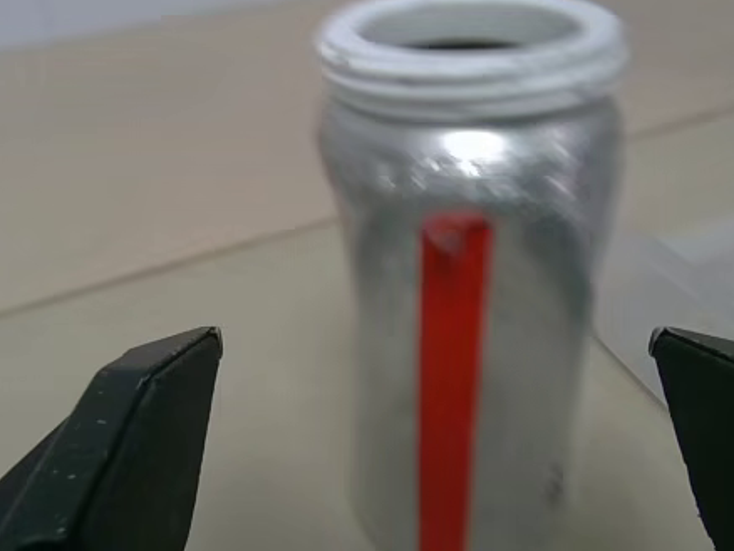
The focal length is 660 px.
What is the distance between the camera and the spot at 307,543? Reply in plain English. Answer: Its depth is about 147 mm.
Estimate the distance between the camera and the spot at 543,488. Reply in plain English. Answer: It's roughly 141 mm from the lens.
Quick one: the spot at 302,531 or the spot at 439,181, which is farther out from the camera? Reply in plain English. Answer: The spot at 302,531 is the farther one.
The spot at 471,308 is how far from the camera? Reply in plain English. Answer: 104 mm.
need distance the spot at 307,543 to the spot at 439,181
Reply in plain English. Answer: Just about 94 mm.
